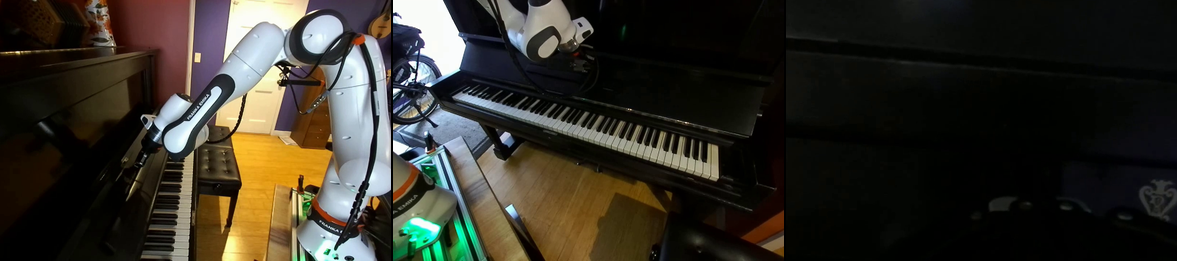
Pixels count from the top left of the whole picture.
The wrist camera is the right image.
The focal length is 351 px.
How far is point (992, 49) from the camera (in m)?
0.163
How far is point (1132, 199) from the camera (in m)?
0.177
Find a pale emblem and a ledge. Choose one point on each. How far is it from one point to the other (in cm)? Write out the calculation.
Pale emblem: pixel (1159, 199), depth ≈ 17.7 cm
Ledge: pixel (841, 93), depth ≈ 16.8 cm
Offset in the image plane ≈ 16.5 cm
Depth offset = 17.7 - 16.8 = 0.9 cm
Straight-line distance = √(offset in the image plane² + depth offset²) = √(16.5² + 0.9²) = 16.5 cm
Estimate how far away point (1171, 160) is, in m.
0.172
